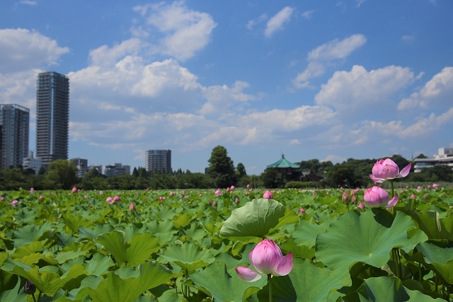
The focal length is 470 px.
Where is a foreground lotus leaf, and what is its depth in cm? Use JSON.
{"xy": [365, 238], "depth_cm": 185.4}
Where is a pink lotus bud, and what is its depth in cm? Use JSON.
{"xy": [266, 262], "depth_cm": 145.8}
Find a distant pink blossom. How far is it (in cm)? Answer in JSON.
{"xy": [388, 170], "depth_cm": 201.7}
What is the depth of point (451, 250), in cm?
171.8
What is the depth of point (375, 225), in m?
1.862
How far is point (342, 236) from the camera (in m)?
1.869
